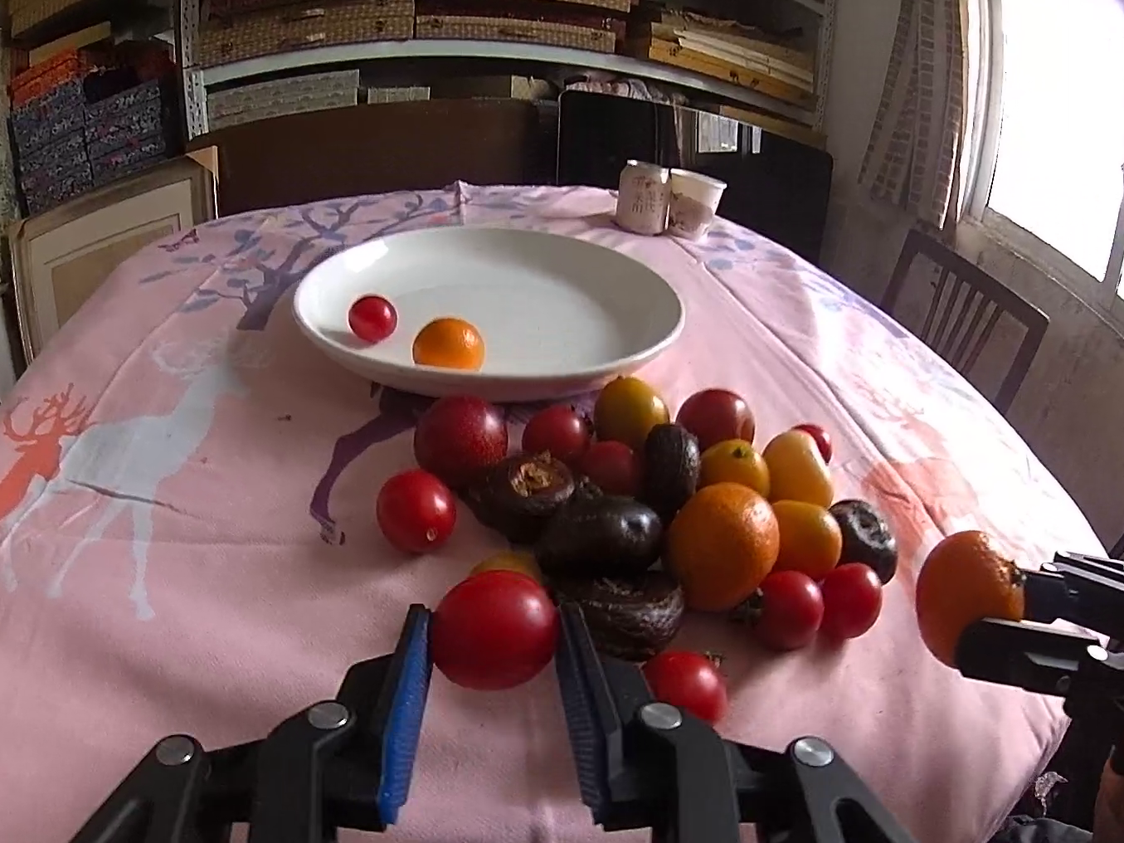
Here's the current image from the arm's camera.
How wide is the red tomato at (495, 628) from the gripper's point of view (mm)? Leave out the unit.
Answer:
29
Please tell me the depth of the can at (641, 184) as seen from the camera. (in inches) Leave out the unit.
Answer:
20.4
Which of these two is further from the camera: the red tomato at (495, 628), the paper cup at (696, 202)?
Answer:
paper cup
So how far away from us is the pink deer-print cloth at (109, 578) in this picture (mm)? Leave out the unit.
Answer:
172
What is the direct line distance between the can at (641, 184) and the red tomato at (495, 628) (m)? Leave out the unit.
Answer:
0.601
